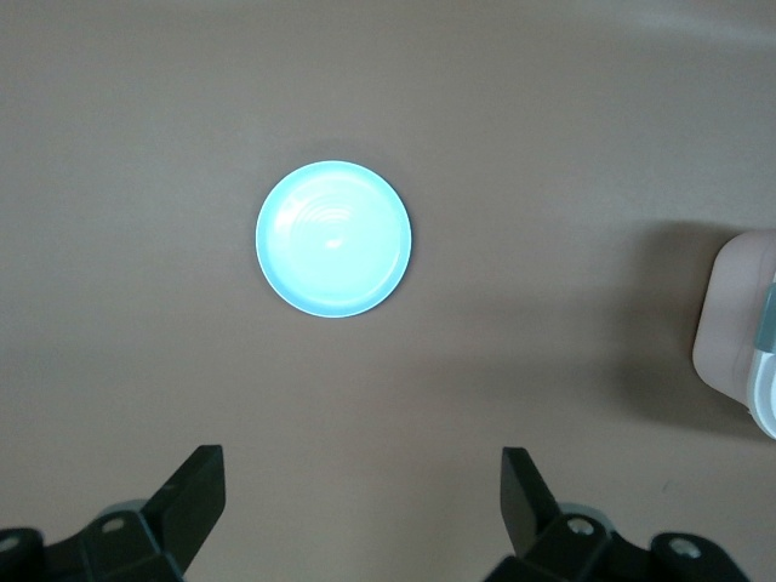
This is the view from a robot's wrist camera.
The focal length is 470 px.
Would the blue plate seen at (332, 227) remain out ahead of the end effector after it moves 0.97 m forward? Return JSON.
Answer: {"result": false}
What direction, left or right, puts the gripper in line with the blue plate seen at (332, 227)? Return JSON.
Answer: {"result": "left"}
